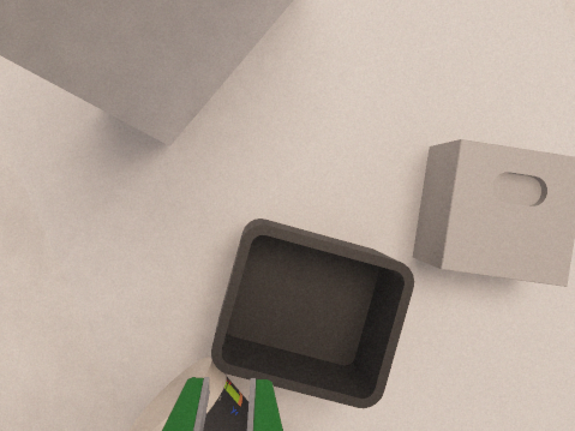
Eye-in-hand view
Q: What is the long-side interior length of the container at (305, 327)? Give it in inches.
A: 3.8 inches
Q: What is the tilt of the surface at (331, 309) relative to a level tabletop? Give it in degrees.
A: 0°
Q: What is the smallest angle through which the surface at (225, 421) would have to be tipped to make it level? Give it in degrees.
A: 46°
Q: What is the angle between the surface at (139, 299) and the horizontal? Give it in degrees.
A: 0°
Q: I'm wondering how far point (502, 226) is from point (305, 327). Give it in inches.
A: 5.8 inches
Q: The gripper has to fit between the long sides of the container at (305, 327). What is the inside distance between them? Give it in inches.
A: 3.1 inches
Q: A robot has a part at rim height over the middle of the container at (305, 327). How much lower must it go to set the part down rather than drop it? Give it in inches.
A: 2.1 inches
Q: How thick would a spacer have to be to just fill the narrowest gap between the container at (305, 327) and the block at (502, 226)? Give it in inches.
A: 0.8 inches
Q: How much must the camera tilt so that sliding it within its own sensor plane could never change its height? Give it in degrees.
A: 6°
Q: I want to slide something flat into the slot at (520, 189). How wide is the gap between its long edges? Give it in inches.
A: 0.7 inches
